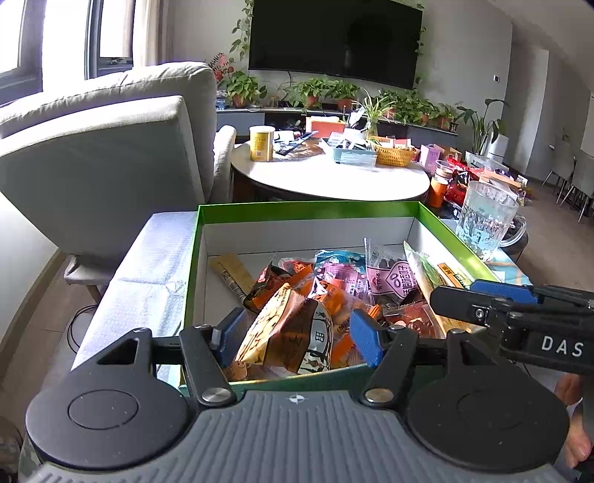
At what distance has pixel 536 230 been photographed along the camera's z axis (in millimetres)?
1740

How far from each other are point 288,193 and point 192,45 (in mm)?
2132

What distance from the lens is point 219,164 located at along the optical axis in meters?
0.77

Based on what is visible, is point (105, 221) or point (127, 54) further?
point (127, 54)

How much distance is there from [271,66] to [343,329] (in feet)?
8.20

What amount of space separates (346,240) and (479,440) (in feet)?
1.03

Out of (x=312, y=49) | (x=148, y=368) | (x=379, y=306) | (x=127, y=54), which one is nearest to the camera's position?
(x=148, y=368)

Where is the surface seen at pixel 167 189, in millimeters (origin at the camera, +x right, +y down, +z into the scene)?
(-269, -124, 527)

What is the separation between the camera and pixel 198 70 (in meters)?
0.45

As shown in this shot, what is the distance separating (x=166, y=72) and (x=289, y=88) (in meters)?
2.06

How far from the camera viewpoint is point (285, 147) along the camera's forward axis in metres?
0.98

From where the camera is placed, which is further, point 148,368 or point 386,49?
point 386,49

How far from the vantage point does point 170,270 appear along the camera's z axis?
11.77 inches

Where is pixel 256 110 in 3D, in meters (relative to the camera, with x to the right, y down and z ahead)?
(-0.331, -1.140, 2.084)

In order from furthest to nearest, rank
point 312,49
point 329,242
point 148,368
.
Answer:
1. point 312,49
2. point 329,242
3. point 148,368

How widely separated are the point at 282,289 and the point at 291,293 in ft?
0.04

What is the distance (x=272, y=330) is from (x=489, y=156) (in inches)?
134.55

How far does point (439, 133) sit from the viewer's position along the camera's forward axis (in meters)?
2.40

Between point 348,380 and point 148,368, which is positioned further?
point 348,380

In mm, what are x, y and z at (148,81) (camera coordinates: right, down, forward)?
(-288, -325, 413)

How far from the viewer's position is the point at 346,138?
962 millimetres

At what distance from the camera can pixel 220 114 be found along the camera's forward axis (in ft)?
6.81

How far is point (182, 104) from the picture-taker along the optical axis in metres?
0.41
